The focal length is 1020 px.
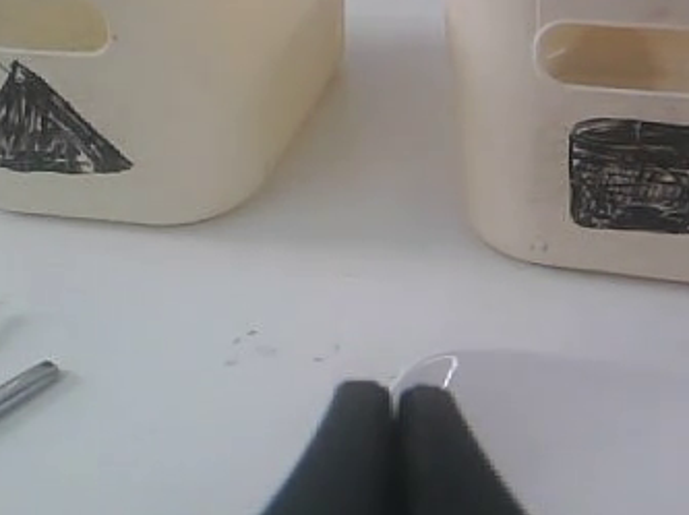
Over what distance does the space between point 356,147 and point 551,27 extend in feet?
0.68

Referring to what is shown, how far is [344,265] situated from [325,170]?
87 millimetres

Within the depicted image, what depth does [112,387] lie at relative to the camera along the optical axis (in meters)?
0.41

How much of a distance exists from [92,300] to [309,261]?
9.7 centimetres

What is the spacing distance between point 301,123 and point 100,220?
126mm

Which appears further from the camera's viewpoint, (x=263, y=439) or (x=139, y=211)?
(x=139, y=211)

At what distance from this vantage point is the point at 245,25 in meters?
0.45

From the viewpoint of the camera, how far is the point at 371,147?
0.55 metres

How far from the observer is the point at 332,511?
88 millimetres

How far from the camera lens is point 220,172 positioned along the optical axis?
1.595 ft

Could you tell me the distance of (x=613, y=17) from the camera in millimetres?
346

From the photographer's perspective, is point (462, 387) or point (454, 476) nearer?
point (454, 476)

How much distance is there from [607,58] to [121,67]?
0.900 ft

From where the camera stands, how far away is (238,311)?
0.45 m

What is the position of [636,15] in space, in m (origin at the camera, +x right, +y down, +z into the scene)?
(0.101, -0.083, 0.343)

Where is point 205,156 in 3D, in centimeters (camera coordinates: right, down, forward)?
(-6.4, -4.7, 47.4)

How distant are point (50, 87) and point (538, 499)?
0.27 m

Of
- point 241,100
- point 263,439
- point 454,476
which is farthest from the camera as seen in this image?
point 241,100

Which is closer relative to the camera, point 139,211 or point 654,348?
point 654,348

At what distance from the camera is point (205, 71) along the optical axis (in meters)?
0.45

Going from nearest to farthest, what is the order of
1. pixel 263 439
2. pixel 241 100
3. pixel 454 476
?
pixel 454 476 < pixel 263 439 < pixel 241 100

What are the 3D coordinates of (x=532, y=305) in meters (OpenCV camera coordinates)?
(0.080, 0.020, 0.433)

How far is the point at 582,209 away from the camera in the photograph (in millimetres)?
416
